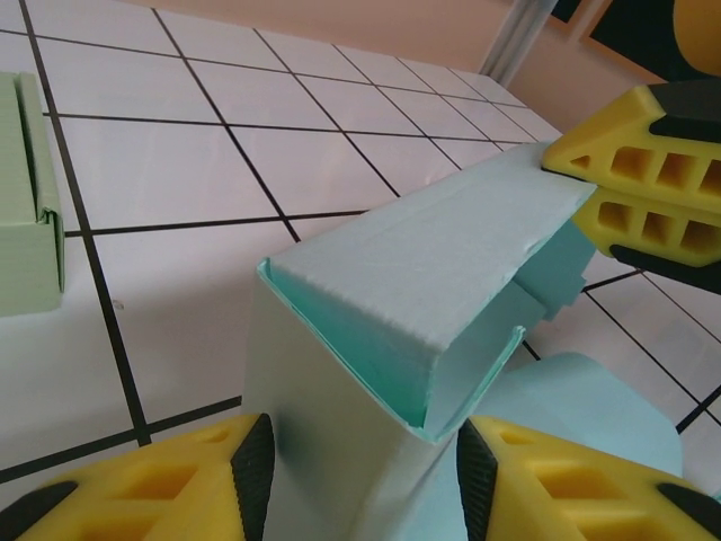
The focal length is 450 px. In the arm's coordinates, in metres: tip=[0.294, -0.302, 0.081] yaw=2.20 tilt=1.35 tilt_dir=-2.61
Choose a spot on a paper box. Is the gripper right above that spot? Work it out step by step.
Paper box: at (30, 222)
Going straight down, the gripper lands at: (365, 435)
Gap right in the picture ≈ -0.102 m
Gap up in the picture ≈ 0.068 m
Picture right, in the arm's axes = (cos(yaw), sin(yaw)) = (cos(2.20), sin(2.20)) = (-0.589, 0.808)
Picture up, in the arm's axes = (-sin(yaw), cos(yaw)) = (-0.808, -0.589)
Move = gap right · picture right + gap up · picture up = -0.102 · (-0.589, 0.808) + 0.068 · (-0.808, -0.589) = (0.005, -0.122) m
Goal = tip + move = (0.294, -0.302) + (0.005, -0.122) = (0.299, -0.424) m
Length of the move = √(0.005² + (-0.122)²) = 0.122 m
Lined up (within 0.02 m)? 0.122 ≥ 0.02, so no
